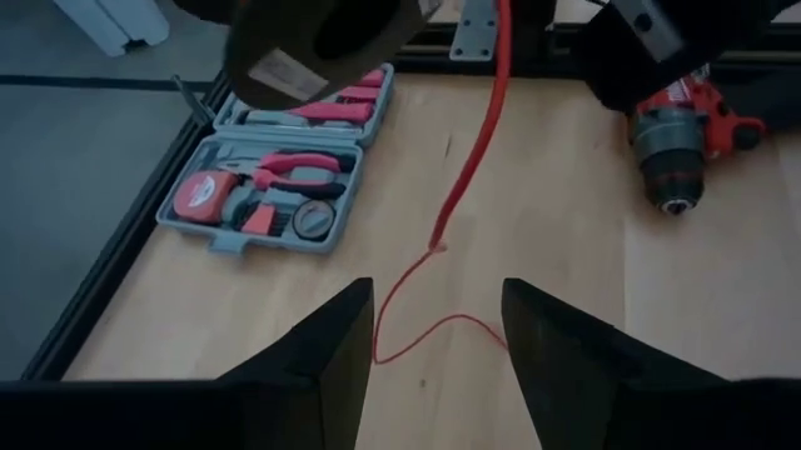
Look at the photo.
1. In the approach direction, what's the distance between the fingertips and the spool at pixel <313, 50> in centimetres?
0.8 centimetres
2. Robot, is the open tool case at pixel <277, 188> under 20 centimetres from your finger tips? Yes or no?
No
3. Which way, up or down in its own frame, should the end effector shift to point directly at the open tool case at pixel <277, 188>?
Down
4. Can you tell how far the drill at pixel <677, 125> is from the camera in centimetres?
33.8 centimetres
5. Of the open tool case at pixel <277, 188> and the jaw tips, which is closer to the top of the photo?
The open tool case at pixel <277, 188>
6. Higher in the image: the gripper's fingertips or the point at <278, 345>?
The gripper's fingertips
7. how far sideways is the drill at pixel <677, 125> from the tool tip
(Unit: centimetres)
Right by 22.0 centimetres
